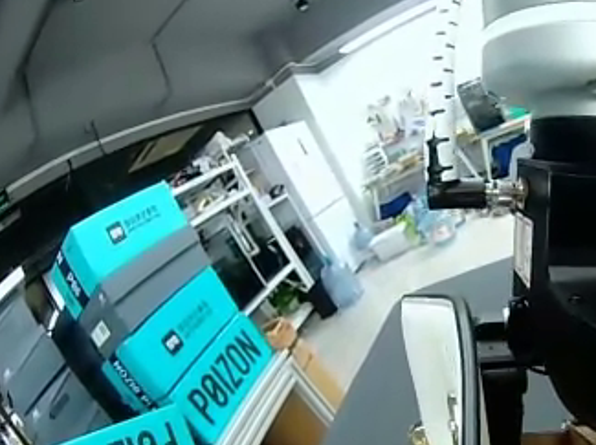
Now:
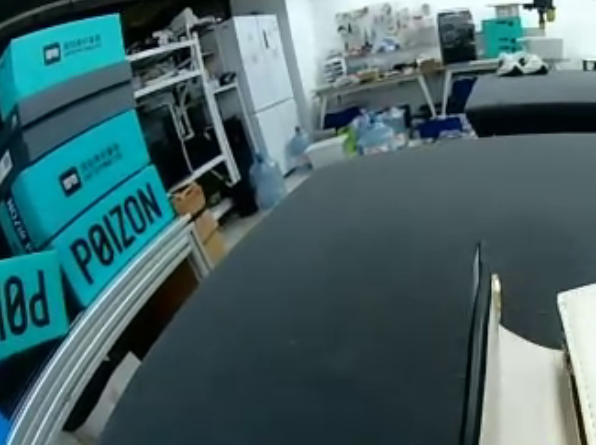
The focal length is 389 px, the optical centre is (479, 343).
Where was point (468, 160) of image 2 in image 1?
hidden
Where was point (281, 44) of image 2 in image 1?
[318, 147]
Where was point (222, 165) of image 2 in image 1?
[293, 273]
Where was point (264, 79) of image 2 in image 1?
[312, 184]
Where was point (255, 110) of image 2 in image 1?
[312, 216]
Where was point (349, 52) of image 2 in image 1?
[384, 140]
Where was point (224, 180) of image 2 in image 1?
[298, 286]
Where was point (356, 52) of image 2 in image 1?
[391, 139]
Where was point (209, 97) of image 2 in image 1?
[265, 212]
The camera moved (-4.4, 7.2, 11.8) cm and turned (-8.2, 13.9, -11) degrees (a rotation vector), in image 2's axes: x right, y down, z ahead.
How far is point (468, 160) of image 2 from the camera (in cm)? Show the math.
Match in image 1: hidden, so can't triangulate
Depth by eye ≈ 52.3 cm
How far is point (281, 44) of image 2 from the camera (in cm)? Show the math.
Match in image 1: (318, 147)
Lens distortion: too large to triangulate
Depth by eye ≈ 331.5 cm
